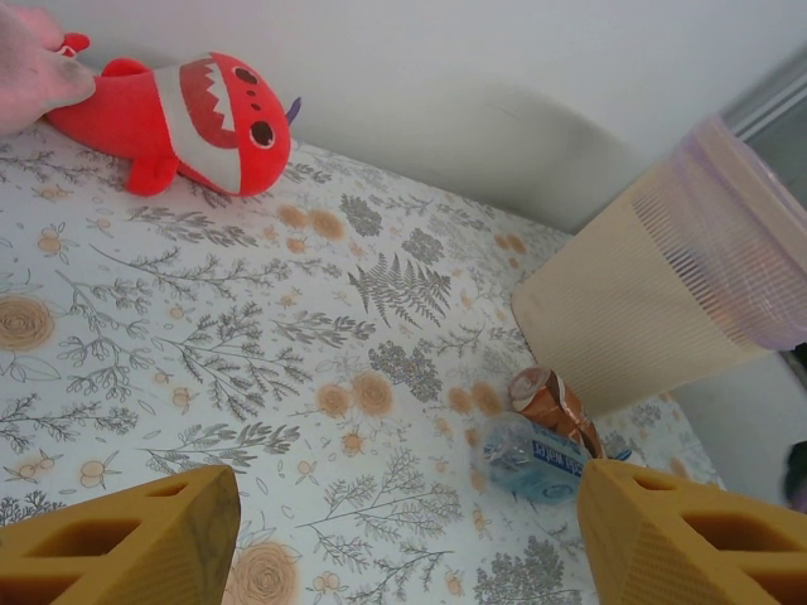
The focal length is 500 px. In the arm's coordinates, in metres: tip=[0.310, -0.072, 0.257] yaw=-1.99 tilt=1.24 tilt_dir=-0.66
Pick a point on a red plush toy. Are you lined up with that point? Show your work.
Red plush toy: pixel (206, 120)
Where the gripper would land if lowered straight down: below the picture
Error right in the picture ≈ -0.071 m
Error up in the picture ≈ 0.333 m
Picture right, in the arm's axes = (cos(yaw), sin(yaw)) = (cos(-1.99), sin(-1.99)) = (-0.407, -0.913)
Picture up, in the arm's axes = (-sin(yaw), cos(yaw)) = (0.913, -0.407)
Move = error right × picture right + error up × picture up = -0.071 × (-0.407, -0.913) + 0.333 × (0.913, -0.407) = (0.333, -0.071) m
Goal = tip + move = (0.310, -0.072) + (0.333, -0.071) = (0.643, -0.143) m
Length of the move = √(0.333² + (-0.071)²) = 0.340 m
Lined up (within 0.02 m)? 0.340 ≥ 0.02, so no
